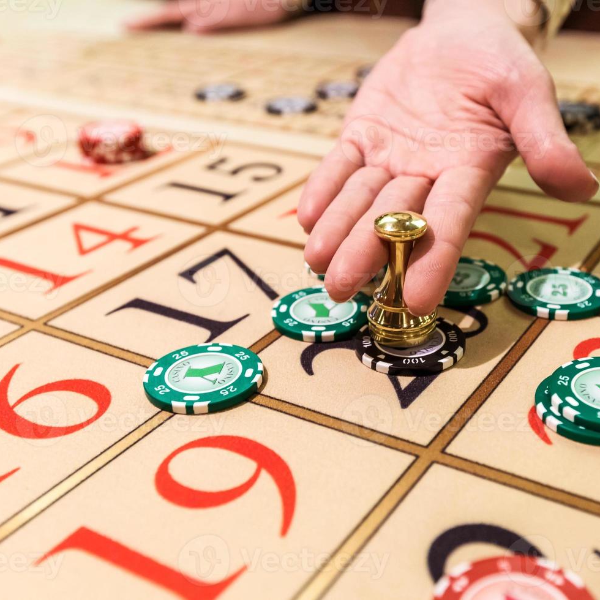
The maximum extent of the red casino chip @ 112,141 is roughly 37 millimetres.
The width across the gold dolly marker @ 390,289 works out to 24 millimetres.
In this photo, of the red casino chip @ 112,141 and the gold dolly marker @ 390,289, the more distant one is the red casino chip.
